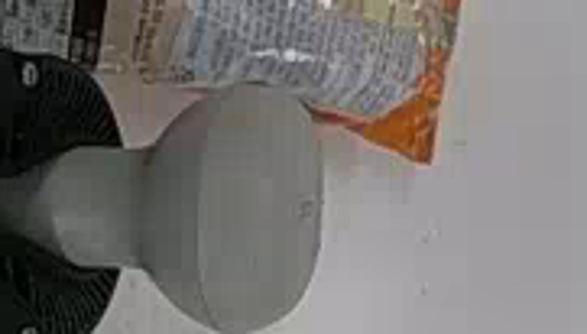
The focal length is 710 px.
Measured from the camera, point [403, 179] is 0.39 metres away.
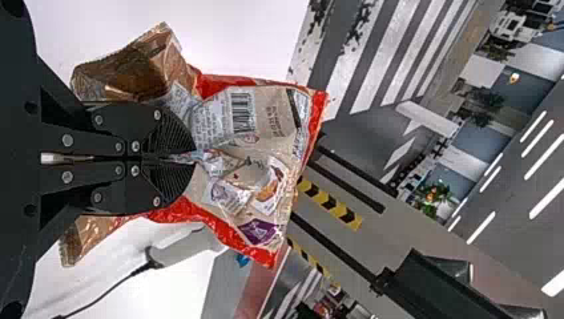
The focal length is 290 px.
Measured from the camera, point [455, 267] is 1.50 metres away.
